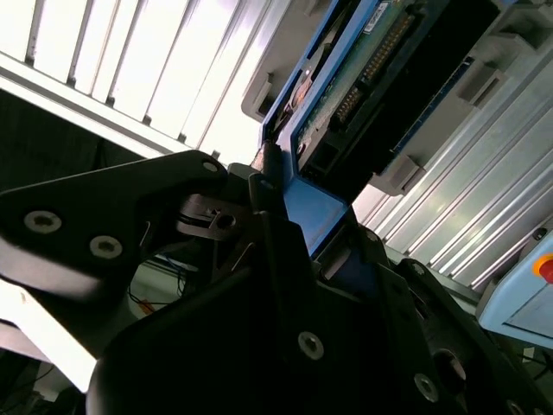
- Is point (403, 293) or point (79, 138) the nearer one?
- point (403, 293)
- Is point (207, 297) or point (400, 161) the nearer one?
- point (207, 297)
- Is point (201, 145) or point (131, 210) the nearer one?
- point (131, 210)
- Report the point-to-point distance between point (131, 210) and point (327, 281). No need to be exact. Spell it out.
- seven centimetres
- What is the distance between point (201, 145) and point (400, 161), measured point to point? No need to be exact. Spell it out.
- twenty-two centimetres
